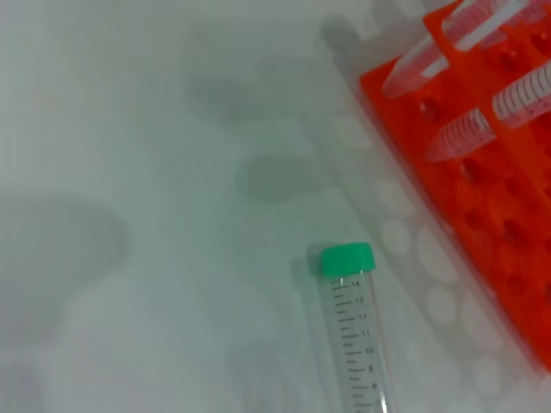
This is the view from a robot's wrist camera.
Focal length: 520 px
Q: What's nearer the camera in this picture, the point at (488, 35) or the point at (386, 54)?
A: point at (488, 35)
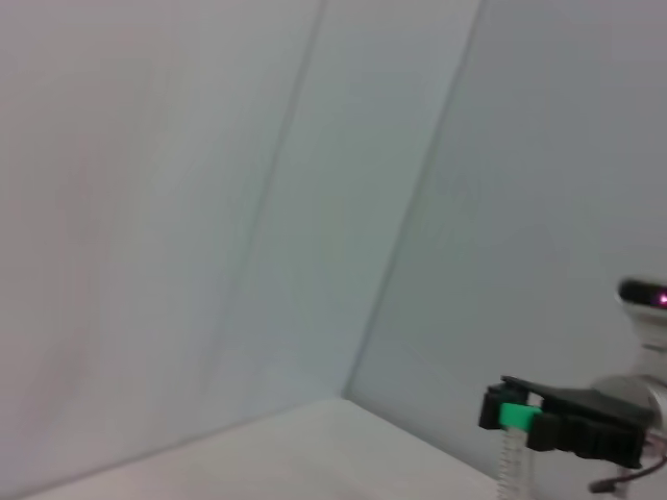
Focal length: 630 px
Q: What's nearer the camera in this picture, the point at (278, 222) or the point at (462, 267)?
A: point at (278, 222)
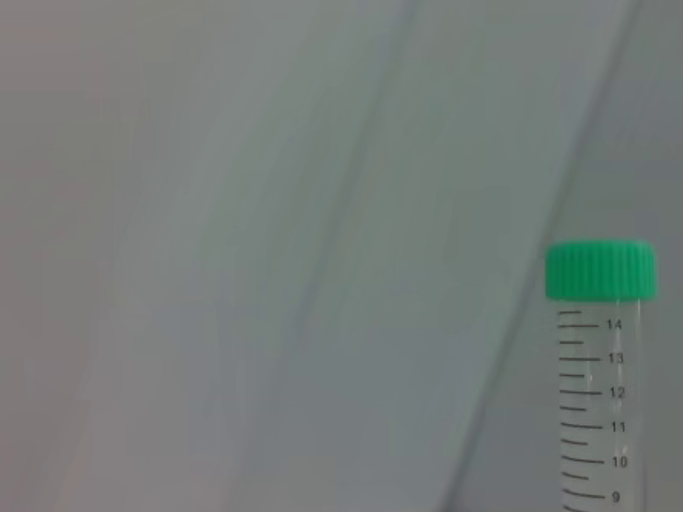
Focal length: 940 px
Q: What's nearer the camera in this picture, the point at (184, 97) or the point at (447, 466)?
A: point at (184, 97)
